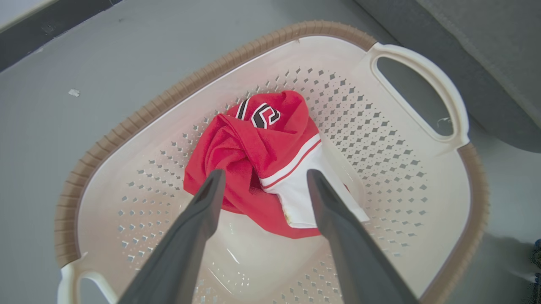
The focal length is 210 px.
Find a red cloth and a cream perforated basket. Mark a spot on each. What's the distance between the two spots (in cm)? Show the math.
Red cloth: pixel (250, 144), depth ≈ 16.8 cm
Cream perforated basket: pixel (416, 182), depth ≈ 18.2 cm
Difference in the image plane ≈ 15.1 cm
Depth difference = 18.2 - 16.8 = 1.4 cm
Total distance = √(difference in the image plane² + depth difference²) = √(15.1² + 1.4²) = 15.2 cm
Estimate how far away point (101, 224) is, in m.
0.174
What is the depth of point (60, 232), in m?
0.133
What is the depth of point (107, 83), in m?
0.296
